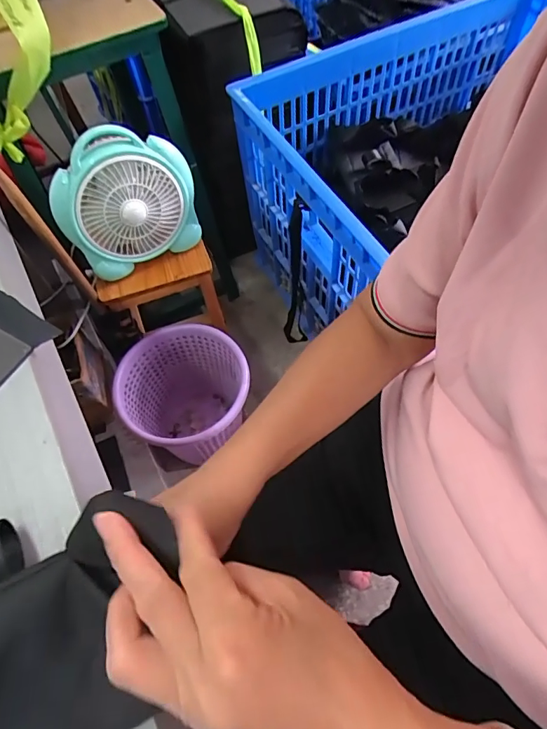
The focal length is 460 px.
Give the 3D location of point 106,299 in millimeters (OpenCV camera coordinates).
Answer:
(-315, -123, 861)

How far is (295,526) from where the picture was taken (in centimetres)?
50.6

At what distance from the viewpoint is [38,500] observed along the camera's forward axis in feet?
1.227

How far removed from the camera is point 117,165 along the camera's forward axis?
732 millimetres

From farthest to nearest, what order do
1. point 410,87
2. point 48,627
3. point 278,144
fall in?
point 410,87, point 278,144, point 48,627

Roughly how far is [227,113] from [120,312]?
522 millimetres

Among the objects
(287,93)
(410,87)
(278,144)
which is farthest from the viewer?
(410,87)

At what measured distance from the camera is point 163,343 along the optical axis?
1.013 m

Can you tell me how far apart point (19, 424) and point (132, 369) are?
1.873 feet

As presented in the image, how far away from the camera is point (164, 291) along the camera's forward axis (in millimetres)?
890

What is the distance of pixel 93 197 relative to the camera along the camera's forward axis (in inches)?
29.30

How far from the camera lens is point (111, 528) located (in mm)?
227

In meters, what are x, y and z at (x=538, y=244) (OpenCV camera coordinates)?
(0.133, -0.060, 0.228)

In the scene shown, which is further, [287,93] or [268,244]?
[268,244]

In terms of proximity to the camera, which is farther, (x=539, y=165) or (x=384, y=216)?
(x=384, y=216)

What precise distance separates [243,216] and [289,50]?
1.316 feet

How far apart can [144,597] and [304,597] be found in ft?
0.244

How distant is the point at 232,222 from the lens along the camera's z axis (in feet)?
4.198

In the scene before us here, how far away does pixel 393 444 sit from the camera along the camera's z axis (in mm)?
416

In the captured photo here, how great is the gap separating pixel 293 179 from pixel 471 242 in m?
0.632

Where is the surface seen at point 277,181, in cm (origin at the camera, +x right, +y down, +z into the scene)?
(0.8, -36.6, 91.1)

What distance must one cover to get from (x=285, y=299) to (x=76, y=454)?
33.26 inches

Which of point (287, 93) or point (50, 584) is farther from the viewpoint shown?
point (287, 93)
